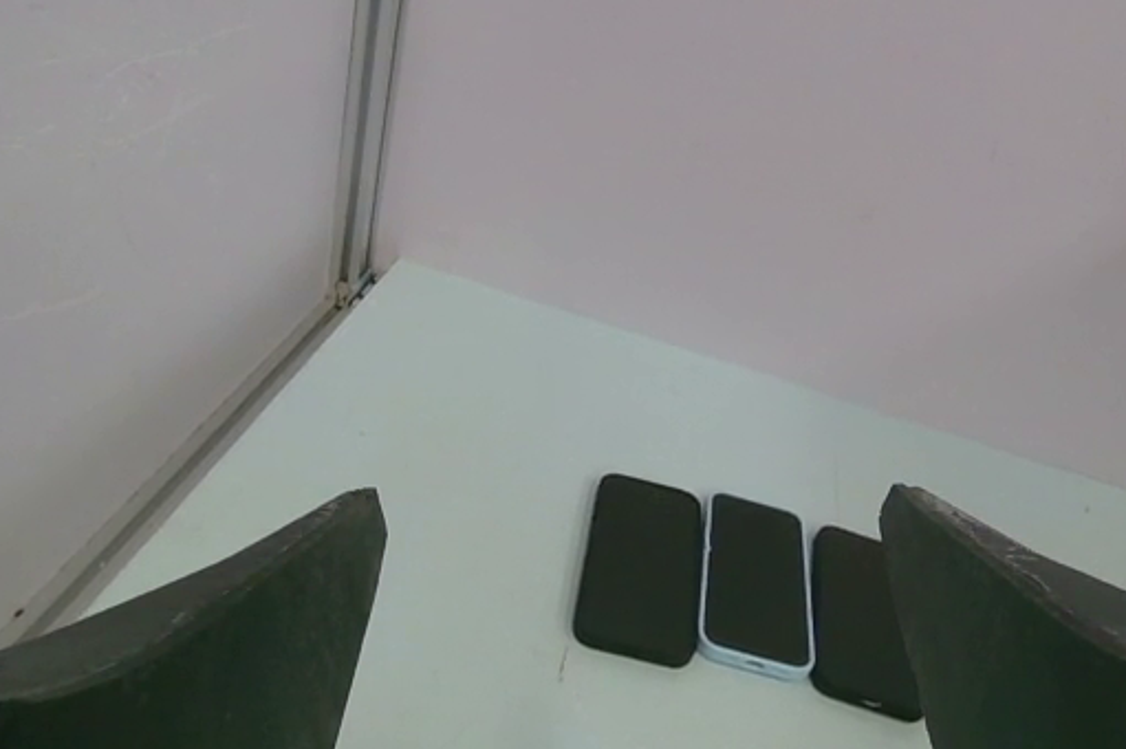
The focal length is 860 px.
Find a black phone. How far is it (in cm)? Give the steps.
Pixel: (637, 598)
Endpoints: (586, 560), (698, 580)
Size in the image = √((698 - 586)² + (580 - 560)²) = 114 px
Physical size ≈ 7.4 cm
Distance from the camera = focal length × physical size / size in the image = 860 × 7.4 / 114 = 55.8 cm
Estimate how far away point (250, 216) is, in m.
0.591
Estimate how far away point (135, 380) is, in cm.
50.9
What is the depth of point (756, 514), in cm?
62.7
